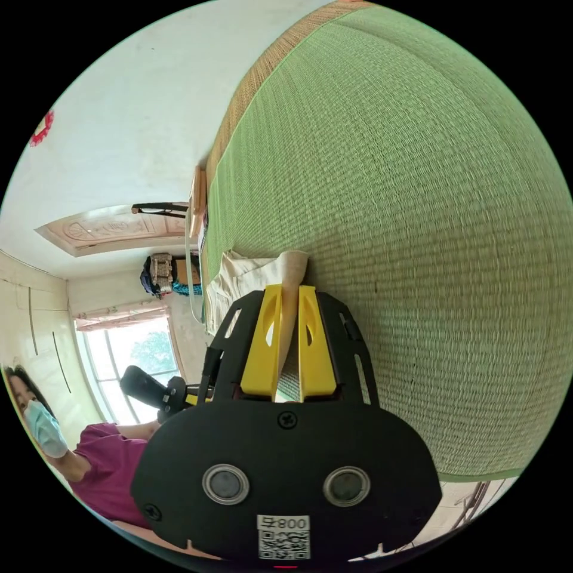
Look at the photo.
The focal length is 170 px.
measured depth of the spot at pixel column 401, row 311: 13 centimeters.
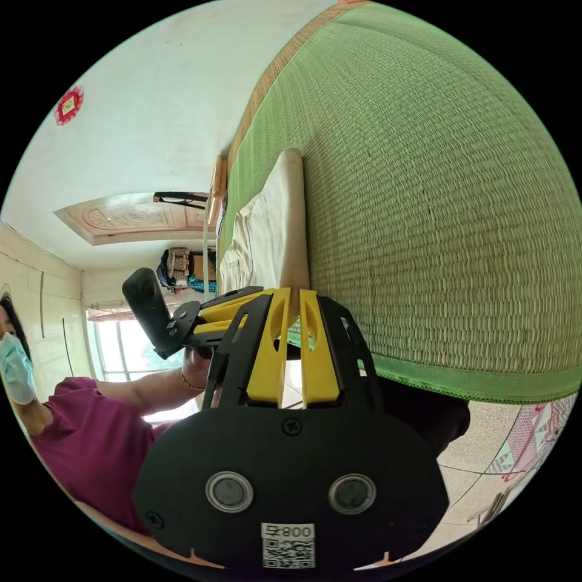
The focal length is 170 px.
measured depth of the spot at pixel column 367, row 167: 14 centimeters.
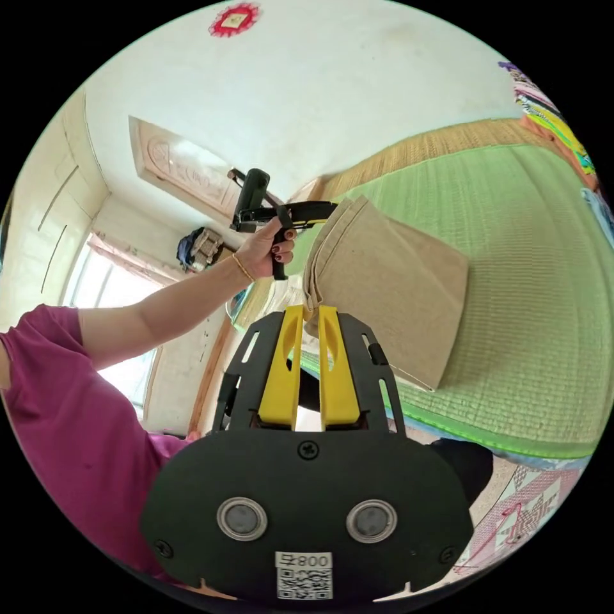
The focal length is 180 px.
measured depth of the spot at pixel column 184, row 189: 175 centimeters.
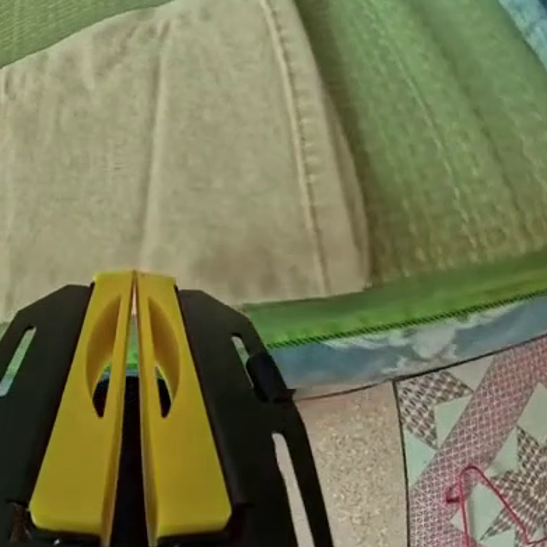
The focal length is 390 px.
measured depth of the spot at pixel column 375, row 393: 89 centimeters.
